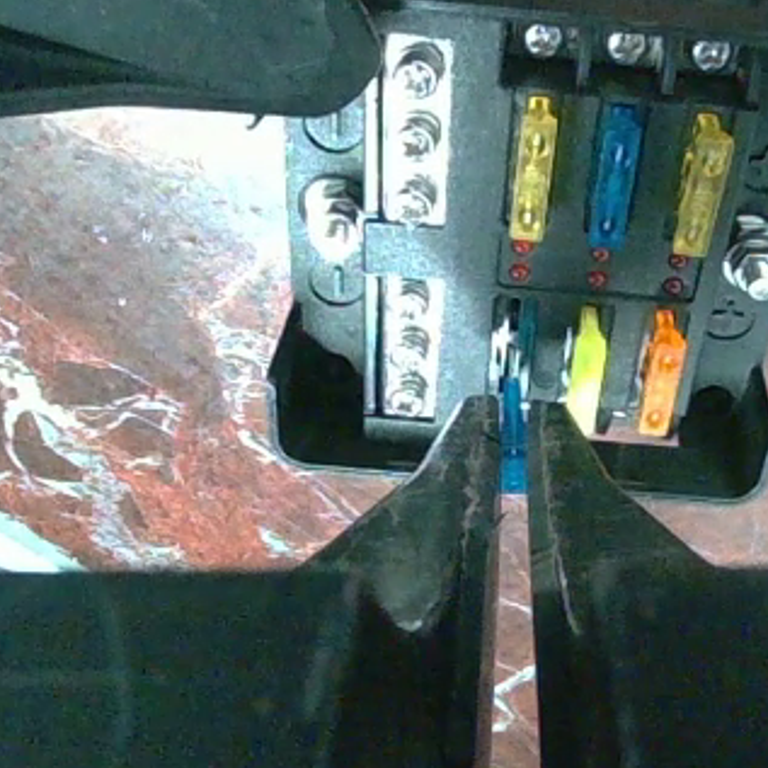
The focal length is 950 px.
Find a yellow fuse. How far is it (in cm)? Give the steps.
Position in the image: (708, 156)
Edge pixels: (683, 252), (719, 116)
Size in the image = sqrt((719 - 683)^2 + (252 - 116)^2) = 141 px
True size: about 2.1 cm
Depth = focal length * true size / size in the image = 950 * 2.1 / 141 = 14.1 cm
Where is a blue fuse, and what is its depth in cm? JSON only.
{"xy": [619, 158], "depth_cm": 13.5}
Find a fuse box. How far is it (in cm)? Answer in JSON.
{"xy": [558, 195], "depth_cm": 14.2}
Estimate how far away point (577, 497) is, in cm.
9.8
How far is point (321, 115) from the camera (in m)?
0.119
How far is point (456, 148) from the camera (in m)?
0.137
